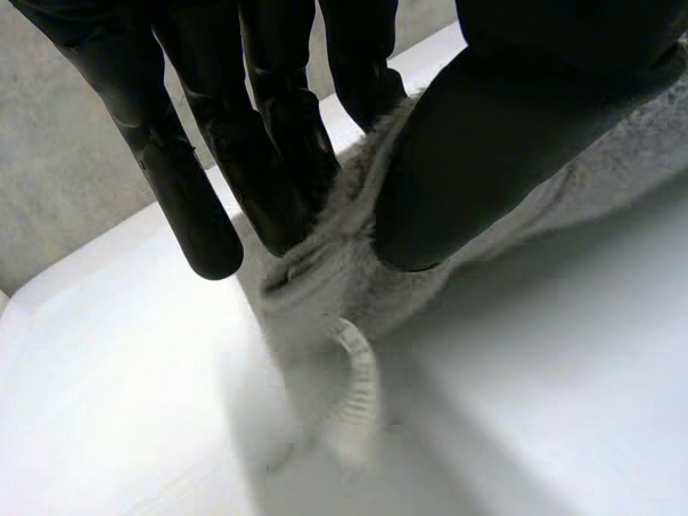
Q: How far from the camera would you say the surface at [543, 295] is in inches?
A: about 8.3 inches
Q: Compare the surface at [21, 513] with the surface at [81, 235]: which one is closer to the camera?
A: the surface at [21, 513]
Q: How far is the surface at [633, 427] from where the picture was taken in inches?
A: about 6.1 inches
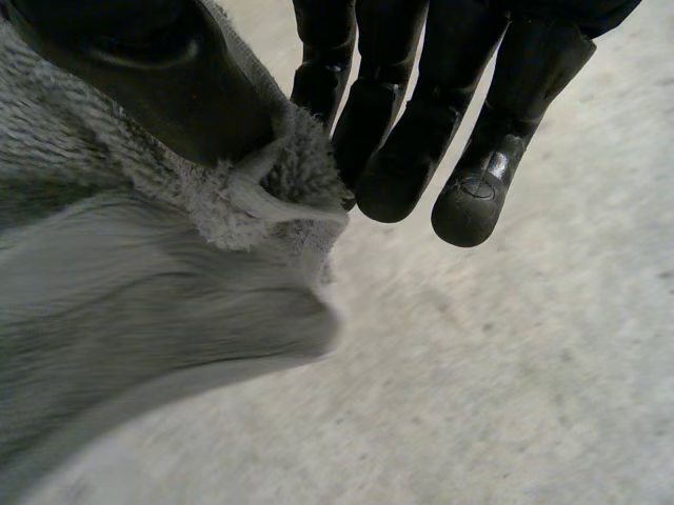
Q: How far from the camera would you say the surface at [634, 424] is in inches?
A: about 20.4 inches
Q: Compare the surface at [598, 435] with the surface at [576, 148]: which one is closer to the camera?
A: the surface at [598, 435]
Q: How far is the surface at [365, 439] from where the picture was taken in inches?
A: about 20.1 inches
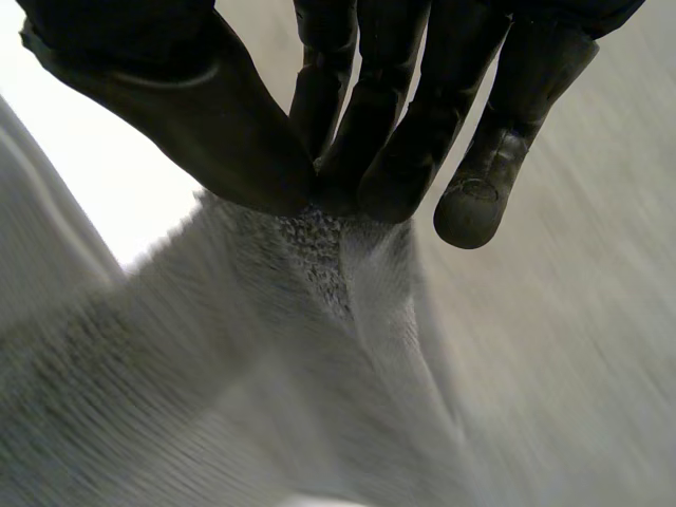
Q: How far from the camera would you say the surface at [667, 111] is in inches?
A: about 18.7 inches
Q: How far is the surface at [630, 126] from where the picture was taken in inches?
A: about 19.2 inches
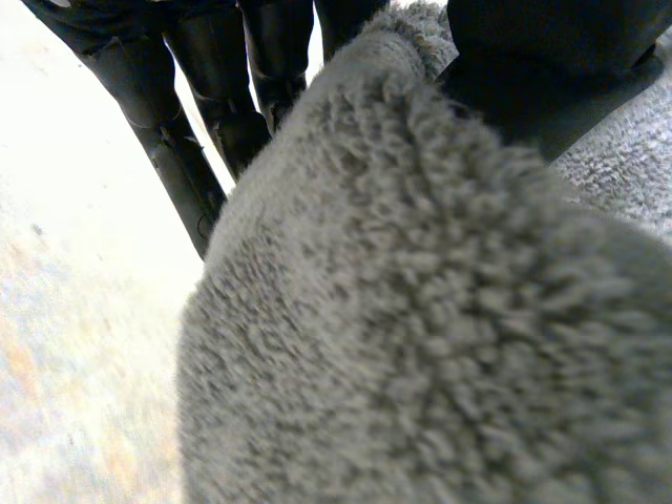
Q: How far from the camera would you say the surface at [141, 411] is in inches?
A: about 18.7 inches
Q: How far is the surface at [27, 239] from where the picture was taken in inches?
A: about 20.5 inches
